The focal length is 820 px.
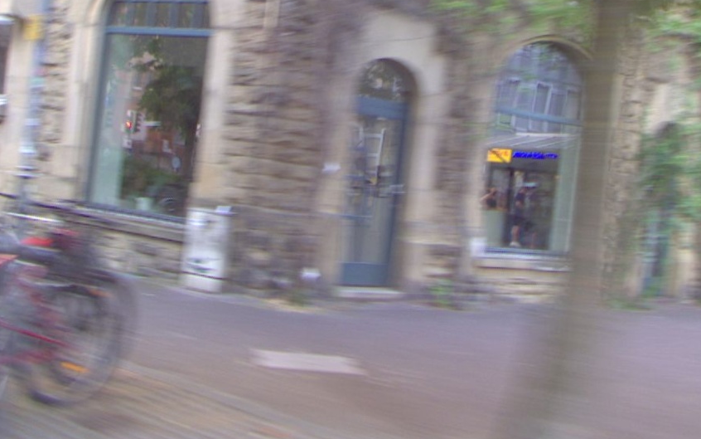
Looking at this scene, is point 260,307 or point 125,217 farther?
point 125,217

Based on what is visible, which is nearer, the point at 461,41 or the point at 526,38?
the point at 461,41

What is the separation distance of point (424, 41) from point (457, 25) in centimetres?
49

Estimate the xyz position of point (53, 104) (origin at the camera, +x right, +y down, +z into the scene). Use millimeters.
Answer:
(-3642, -1347, 9763)

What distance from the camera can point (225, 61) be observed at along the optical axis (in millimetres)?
8798

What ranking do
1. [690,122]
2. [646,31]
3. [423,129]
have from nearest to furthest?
1. [646,31]
2. [423,129]
3. [690,122]

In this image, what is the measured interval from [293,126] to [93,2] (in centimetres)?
305

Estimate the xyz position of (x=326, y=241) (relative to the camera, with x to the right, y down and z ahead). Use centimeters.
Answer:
(-28, 23, 897)

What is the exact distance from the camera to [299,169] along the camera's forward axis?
8817mm

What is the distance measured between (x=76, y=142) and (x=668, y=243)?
25.6ft

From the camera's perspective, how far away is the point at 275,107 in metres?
8.60

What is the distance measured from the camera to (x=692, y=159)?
459 inches

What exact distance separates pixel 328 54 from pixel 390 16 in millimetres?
1063

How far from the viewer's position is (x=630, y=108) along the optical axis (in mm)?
3458

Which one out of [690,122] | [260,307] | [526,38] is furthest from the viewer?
[690,122]

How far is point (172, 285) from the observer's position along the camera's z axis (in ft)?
29.0

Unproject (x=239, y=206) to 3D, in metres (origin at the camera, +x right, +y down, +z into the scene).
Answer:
(-1.21, -0.14, 8.74)

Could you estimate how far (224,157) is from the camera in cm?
881

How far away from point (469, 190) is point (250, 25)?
3490 mm

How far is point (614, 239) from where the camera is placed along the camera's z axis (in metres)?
3.47

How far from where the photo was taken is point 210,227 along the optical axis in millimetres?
8542

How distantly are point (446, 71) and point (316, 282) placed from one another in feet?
9.79

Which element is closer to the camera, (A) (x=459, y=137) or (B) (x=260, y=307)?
(B) (x=260, y=307)
